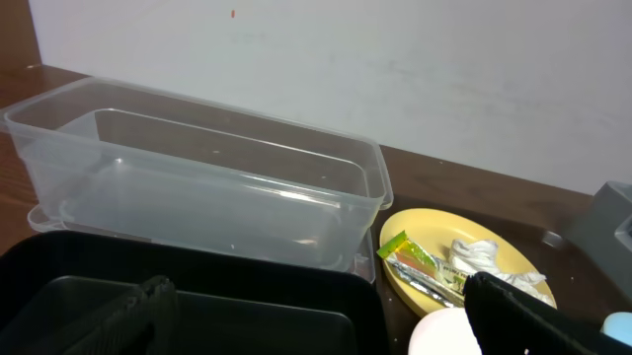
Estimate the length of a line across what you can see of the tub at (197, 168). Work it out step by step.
Physical size ~ 30.1 cm
Edges: (14, 146), (391, 202)
Size in the image = sqrt((391 - 14)**2 + (202 - 146)**2) = 381 px
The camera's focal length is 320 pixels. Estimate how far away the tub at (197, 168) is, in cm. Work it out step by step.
Depth = focal length * physical size / size in the image = 320 * 30.1 / 381 = 25.3 cm
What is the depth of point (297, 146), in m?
0.381
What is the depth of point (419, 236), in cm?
39.0
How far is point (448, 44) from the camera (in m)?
0.524
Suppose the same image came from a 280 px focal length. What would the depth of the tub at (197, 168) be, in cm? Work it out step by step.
Depth = focal length * physical size / size in the image = 280 * 30.1 / 381 = 22.1 cm
